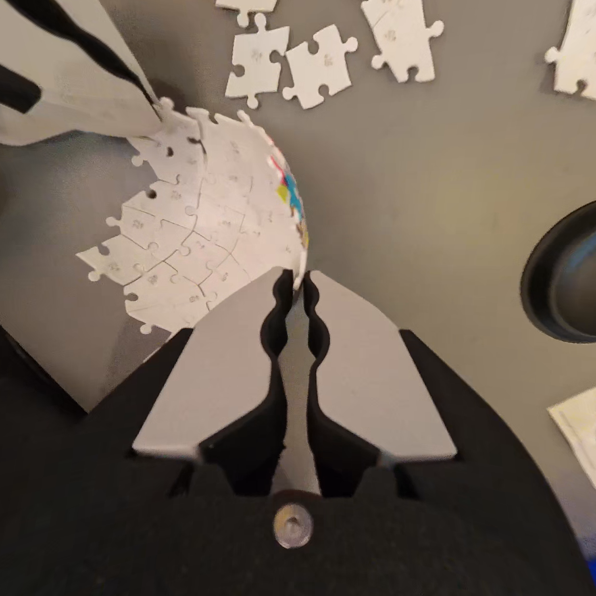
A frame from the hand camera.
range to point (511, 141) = 6.8 in
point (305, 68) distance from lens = 6.5 in
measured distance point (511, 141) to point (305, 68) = 4.5 in
